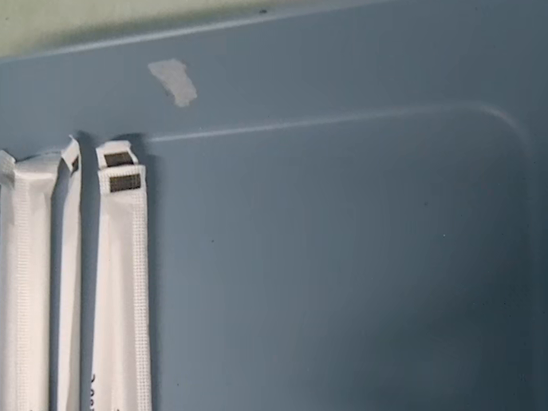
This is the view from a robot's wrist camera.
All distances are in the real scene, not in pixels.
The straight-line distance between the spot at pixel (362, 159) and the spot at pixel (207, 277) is 2.3 in.
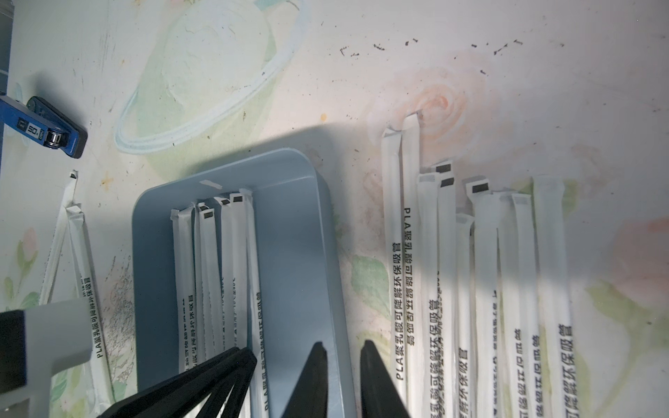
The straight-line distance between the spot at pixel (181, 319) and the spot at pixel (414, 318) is 8.8 in.
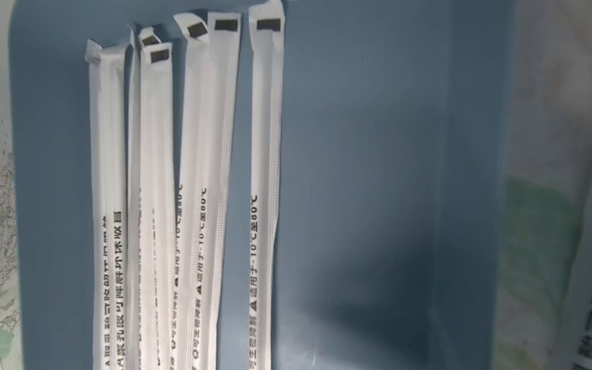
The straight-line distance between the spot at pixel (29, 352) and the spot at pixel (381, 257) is 6.6 in.
